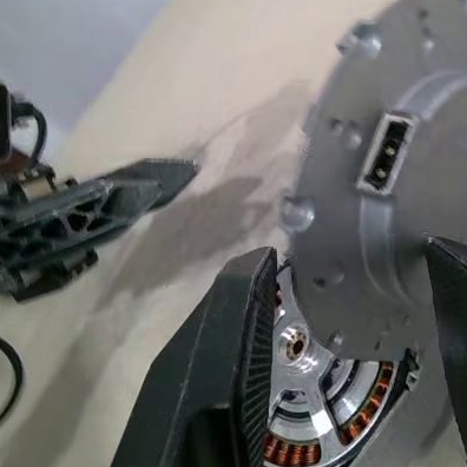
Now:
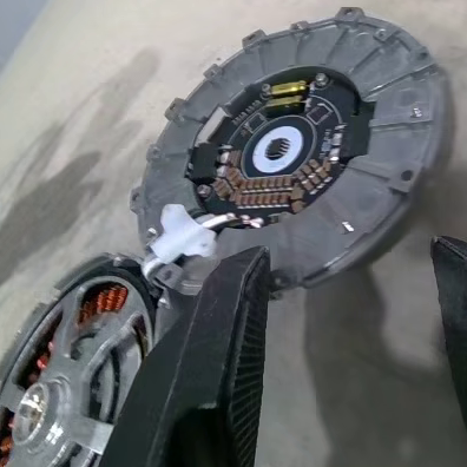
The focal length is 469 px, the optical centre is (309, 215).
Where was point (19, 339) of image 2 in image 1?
hidden
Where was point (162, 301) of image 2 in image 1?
hidden
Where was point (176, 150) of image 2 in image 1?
hidden
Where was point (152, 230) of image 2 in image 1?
hidden
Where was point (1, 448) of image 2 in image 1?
hidden
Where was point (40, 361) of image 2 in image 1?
hidden
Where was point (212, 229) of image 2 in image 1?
hidden
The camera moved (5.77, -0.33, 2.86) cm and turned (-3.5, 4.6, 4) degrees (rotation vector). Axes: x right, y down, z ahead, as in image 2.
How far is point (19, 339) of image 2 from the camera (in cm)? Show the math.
In image 1: hidden, so can't triangulate
Depth ≈ 17.6 cm
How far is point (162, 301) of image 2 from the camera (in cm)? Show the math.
In image 1: hidden, so can't triangulate
Depth ≈ 13.6 cm
